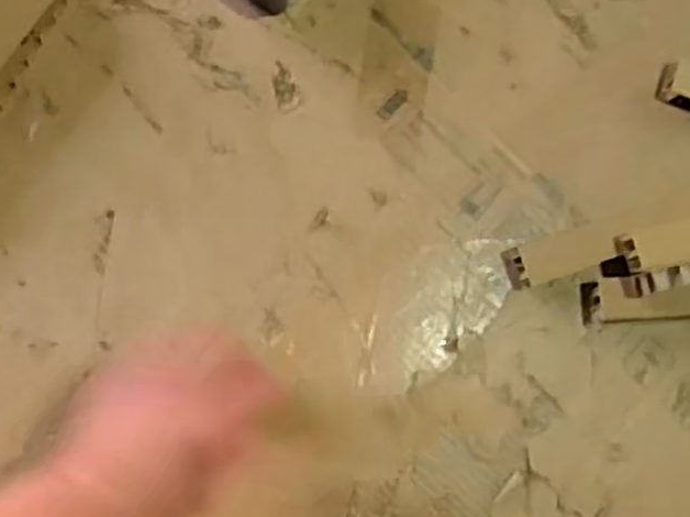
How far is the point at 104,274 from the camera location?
0.53m

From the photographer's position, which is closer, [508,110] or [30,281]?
[30,281]

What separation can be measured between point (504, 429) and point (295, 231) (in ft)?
0.64

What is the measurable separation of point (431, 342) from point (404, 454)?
77 millimetres

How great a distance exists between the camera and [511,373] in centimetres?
56.7

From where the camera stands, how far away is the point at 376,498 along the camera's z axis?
53.2cm

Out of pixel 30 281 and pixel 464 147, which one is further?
pixel 464 147

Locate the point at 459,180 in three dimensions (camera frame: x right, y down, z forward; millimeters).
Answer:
(78, -51, 584)

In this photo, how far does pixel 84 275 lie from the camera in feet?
1.71

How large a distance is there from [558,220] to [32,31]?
37.4 centimetres

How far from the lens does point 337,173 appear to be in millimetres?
565

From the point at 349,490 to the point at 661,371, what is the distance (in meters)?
0.24

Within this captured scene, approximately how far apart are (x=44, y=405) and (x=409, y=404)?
237 mm

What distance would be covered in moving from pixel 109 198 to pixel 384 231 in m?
0.18

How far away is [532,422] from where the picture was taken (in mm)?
563

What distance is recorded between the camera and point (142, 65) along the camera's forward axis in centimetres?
55.5

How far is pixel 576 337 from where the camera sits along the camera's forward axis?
57.9cm

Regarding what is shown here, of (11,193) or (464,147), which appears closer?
(11,193)

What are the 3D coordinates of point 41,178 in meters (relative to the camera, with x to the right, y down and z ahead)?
(-0.199, -0.051, 0.526)

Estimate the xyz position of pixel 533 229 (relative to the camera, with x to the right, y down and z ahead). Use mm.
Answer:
(128, -18, 581)

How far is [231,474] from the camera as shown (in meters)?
0.52
